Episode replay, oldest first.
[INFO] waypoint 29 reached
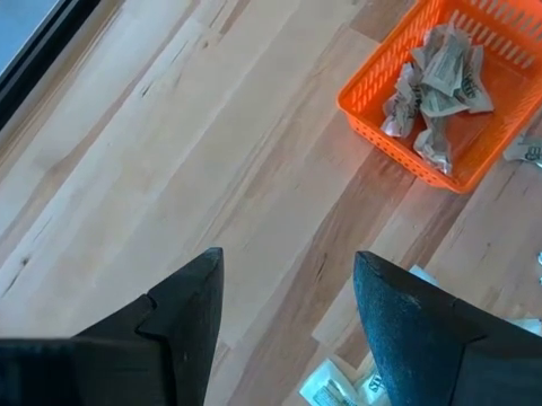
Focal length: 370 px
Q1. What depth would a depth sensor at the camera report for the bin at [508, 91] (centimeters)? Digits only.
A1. 31.4

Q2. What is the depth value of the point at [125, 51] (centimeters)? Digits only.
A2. 36.5

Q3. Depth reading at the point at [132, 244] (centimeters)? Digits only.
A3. 32.7

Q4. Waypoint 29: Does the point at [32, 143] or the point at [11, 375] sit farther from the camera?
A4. point at [32, 143]

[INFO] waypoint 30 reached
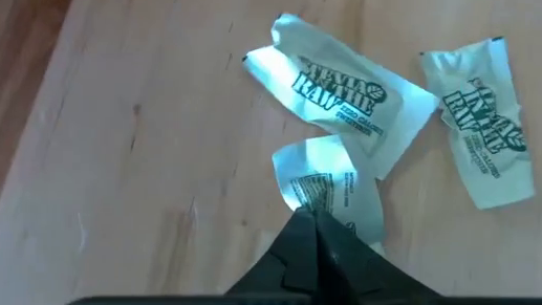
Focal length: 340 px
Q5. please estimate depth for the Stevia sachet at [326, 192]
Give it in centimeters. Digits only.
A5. 10.3

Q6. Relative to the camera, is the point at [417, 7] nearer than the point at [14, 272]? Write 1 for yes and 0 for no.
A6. 0

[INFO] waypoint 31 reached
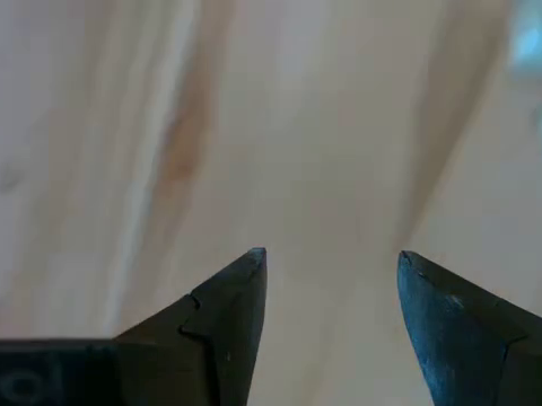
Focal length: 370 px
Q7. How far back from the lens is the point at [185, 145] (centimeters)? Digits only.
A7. 14.7

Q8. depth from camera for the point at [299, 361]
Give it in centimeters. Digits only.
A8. 15.7

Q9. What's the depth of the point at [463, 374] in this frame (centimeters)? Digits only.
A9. 7.1

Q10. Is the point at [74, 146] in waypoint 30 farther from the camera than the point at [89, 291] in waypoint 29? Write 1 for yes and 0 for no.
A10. 0

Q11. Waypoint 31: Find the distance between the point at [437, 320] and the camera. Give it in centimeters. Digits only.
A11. 8.1

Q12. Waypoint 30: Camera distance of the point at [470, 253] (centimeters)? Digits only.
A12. 10.6

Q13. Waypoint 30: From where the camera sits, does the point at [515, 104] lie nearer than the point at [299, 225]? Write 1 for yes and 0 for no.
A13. 0

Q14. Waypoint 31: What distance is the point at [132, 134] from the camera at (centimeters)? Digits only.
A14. 14.7

